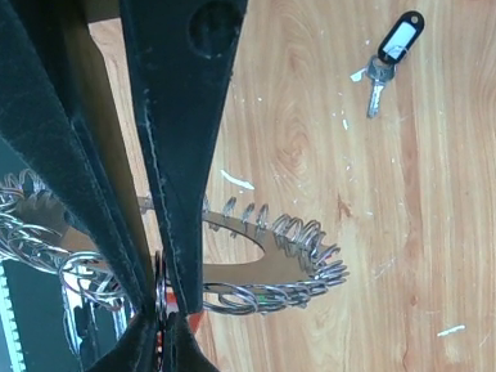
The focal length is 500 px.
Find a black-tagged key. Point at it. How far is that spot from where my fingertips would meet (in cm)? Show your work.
Where the fingertips would meet: pixel (162, 324), depth ≈ 14.9 cm
Black-tagged key: pixel (400, 39), depth ≈ 42.2 cm
Forward = object depth - fingertip depth = 42.2 - 14.9 = 27.3 cm
Right of the fingertips ≈ 19.1 cm
Down from the fingertips ≈ -20.5 cm
Total distance = √(forward² + right² + down²) = √(27.3² + 19.1² + (-20.5)²) = 39.1 cm
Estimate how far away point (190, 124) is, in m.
0.086
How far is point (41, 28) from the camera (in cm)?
7.0
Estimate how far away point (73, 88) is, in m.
0.081
